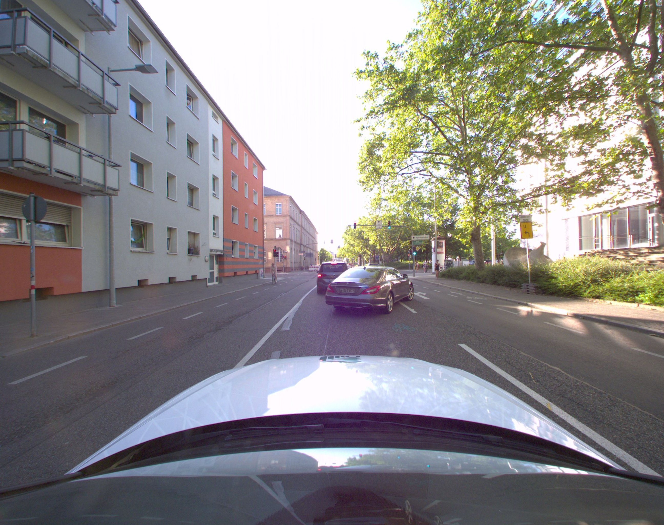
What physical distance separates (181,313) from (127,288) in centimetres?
380

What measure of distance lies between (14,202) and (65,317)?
339cm

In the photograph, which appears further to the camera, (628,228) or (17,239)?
(628,228)

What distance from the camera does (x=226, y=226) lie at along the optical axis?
61.7ft

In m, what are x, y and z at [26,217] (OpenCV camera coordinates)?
(-8.76, -1.21, 7.02)

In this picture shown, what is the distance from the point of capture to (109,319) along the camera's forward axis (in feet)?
24.0

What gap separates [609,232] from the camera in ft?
69.2

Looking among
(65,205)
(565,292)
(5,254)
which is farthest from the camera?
(565,292)

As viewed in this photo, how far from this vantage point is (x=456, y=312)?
7.58 metres

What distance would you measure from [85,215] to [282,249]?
3630 centimetres

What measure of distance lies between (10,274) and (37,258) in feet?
2.23

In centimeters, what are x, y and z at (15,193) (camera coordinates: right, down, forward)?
(-847, -176, 655)

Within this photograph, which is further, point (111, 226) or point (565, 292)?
point (565, 292)

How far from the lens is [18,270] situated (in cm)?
661

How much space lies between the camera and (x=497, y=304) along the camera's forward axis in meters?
9.03

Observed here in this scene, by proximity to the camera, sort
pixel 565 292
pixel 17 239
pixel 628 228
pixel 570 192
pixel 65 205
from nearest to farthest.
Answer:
pixel 17 239
pixel 65 205
pixel 570 192
pixel 565 292
pixel 628 228

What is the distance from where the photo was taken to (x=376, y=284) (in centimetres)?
687

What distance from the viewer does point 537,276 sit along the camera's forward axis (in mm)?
11139

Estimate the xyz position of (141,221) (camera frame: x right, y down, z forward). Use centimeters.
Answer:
(-842, -168, 1072)

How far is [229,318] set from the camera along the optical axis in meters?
7.43

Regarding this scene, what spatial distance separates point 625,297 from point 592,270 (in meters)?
1.58

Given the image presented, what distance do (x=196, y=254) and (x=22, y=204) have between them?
7.81 m

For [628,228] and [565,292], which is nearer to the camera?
[565,292]
